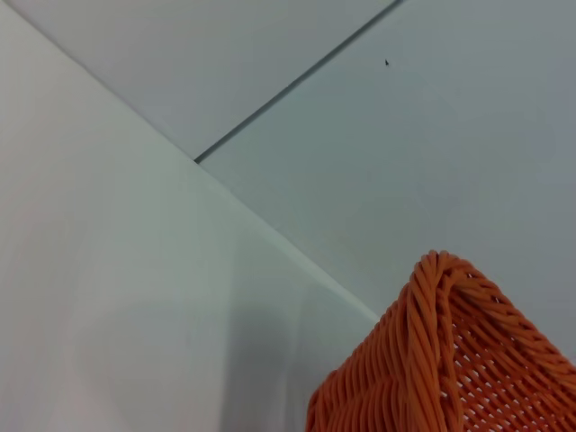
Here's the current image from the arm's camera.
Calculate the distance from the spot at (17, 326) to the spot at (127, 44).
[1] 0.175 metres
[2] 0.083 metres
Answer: 1
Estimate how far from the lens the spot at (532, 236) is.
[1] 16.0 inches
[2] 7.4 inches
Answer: 1
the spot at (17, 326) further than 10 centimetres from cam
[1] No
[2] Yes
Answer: 2
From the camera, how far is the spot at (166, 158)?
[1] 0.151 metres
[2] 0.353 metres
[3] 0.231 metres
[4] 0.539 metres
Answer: 2
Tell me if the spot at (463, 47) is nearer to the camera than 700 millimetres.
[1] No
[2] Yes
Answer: 2
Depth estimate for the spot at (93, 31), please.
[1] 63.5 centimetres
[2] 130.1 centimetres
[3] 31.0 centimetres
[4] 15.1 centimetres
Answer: 3
